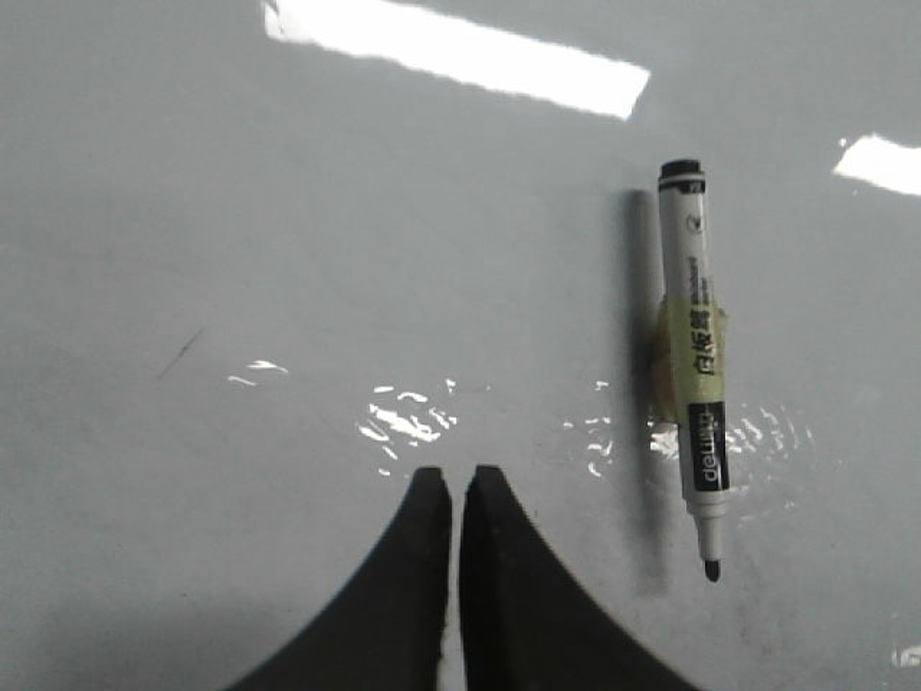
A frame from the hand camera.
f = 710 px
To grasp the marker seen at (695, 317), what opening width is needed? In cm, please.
1.5 cm
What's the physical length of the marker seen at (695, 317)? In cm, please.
14.1 cm
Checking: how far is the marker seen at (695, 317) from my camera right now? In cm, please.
22.7 cm
